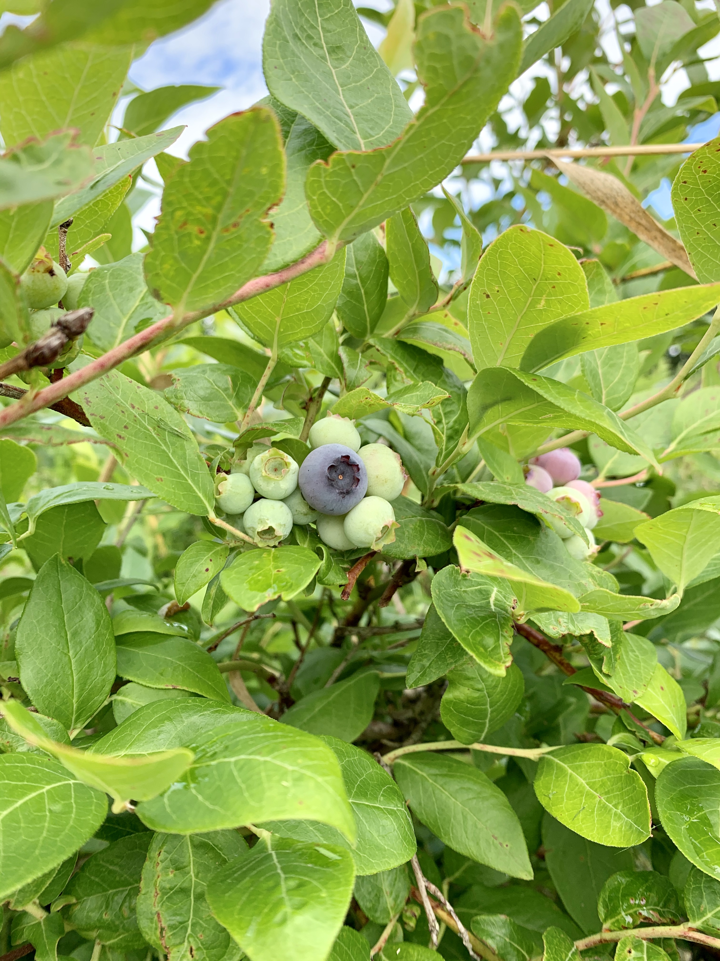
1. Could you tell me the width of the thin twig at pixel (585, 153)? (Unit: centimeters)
roughly 0.2 centimeters
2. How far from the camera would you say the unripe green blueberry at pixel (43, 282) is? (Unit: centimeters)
Estimated at 16.2 centimeters.
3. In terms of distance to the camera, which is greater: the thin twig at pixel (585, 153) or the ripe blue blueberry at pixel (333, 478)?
The thin twig is further away.
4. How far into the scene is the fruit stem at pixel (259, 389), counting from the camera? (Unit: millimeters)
Its depth is about 190 millimeters.
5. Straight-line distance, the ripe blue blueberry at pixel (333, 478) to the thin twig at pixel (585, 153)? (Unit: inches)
Looks like 5.7 inches.
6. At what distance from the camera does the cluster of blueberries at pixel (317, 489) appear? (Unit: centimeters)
Depth: 17.2 centimeters.
